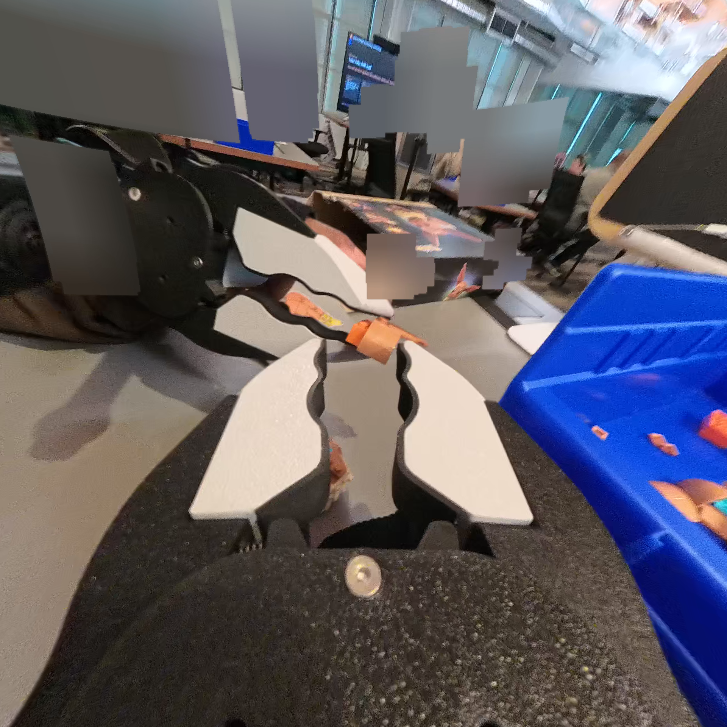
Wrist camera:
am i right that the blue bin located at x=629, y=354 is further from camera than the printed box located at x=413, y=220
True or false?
False
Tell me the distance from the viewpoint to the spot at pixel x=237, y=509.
6.3 cm
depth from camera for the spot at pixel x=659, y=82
463.9 cm
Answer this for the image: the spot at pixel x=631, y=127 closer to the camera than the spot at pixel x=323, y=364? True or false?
False
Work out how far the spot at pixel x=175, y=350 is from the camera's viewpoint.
27.3 cm
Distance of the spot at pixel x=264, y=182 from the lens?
168.4 cm
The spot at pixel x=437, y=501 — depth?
6.6 cm
